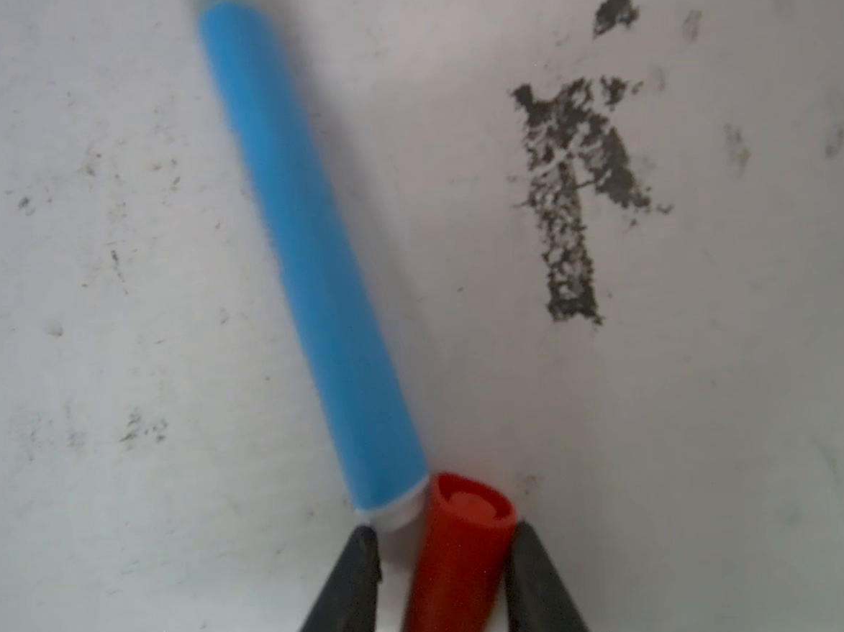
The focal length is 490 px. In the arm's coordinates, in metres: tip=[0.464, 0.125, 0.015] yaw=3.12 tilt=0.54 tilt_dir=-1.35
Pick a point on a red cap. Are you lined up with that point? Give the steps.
Red cap: pixel (449, 595)
Going straight down, the gripper lands at: (438, 549)
Gap right in the image ≈ 0.003 m
Gap up in the image ≈ -0.004 m
Image right, in the arm's axes = (cos(yaw), sin(yaw)) = (cos(3.12), sin(3.12)) = (-1.000, 0.022)
Image up, in the arm's axes = (-sin(yaw), cos(yaw)) = (-0.022, -1.000)
Move = gap right × image right + gap up × image up = 0.003 × (-1.000, 0.022) + (-0.004) × (-0.022, -1.000) = (-0.003, 0.004) m
New position = tip + move = (0.464, 0.125) + (-0.003, 0.004) = (0.461, 0.129) m
Length of the move = √((-0.003)² + 0.004²) = 0.005 m
Lined up (within 0.02 m)? 0.005 < 0.02, so yes
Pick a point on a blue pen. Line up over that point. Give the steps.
Blue pen: pixel (293, 221)
Going straight down, the gripper lands at: (438, 549)
Gap right in the image ≈ -0.029 m
Gap up in the image ≈ 0.060 m
Image right, in the arm's axes = (cos(yaw), sin(yaw)) = (cos(3.12), sin(3.12)) = (-1.000, 0.022)
Image up, in the arm's axes = (-sin(yaw), cos(yaw)) = (-0.022, -1.000)
Move = gap right × image right + gap up × image up = -0.029 × (-1.000, 0.022) + 0.060 × (-0.022, -1.000) = (0.028, -0.061) m
New position = tip + move = (0.464, 0.125) + (0.028, -0.061) = (0.492, 0.064) m
Length of the move = √(0.028² + (-0.061)²) = 0.067 m
Already lined up (within 0.02 m)? 0.067 ≥ 0.02, so no
